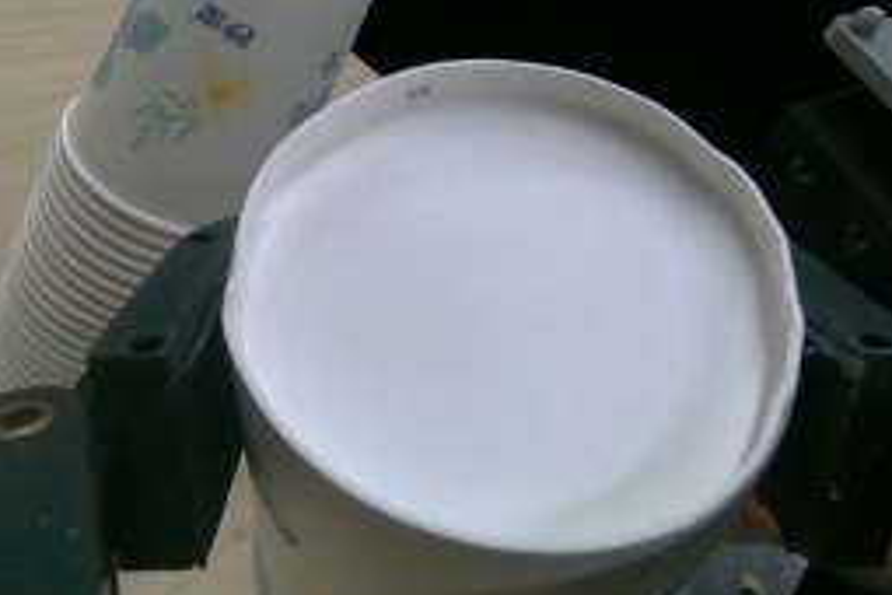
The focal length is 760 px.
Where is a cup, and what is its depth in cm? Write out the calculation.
Location: (512, 320)
Endpoints: (232, 350), (799, 350)
Size in pixels = 799 − 232 = 567 px
Real size ≈ 5.5 cm
Depth = focal length × real size / size in pixels = 760 × 5.5 / 567 = 7.4 cm
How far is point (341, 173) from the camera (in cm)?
9.3
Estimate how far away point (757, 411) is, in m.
0.072
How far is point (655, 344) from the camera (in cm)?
7.8
